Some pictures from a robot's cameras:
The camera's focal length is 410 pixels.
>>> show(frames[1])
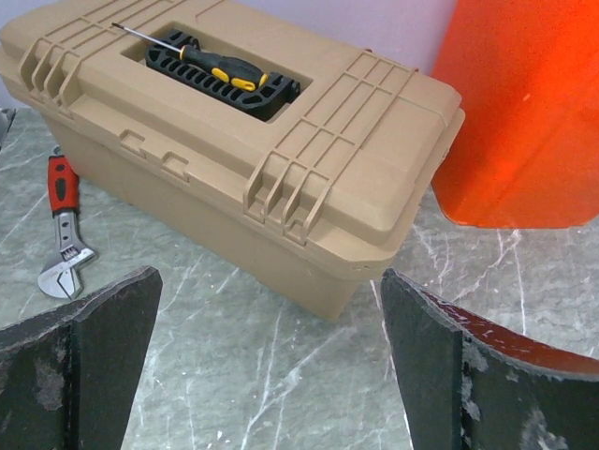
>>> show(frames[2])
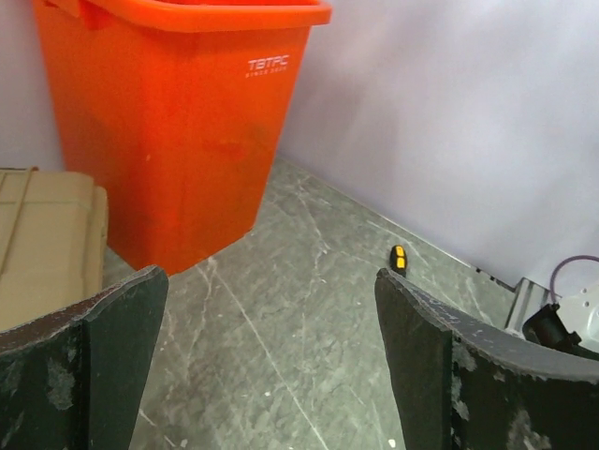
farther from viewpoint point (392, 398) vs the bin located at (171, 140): point (392, 398)
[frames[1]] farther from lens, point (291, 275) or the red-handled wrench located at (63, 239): red-handled wrench located at (63, 239)
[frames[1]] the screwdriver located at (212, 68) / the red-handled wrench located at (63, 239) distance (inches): 11.3
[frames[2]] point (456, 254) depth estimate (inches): 34.3
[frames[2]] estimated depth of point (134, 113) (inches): 17.0
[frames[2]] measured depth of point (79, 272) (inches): 12.2
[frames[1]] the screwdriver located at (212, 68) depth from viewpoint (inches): 14.7
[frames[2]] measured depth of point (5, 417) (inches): 2.5
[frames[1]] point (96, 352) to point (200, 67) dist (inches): 13.2
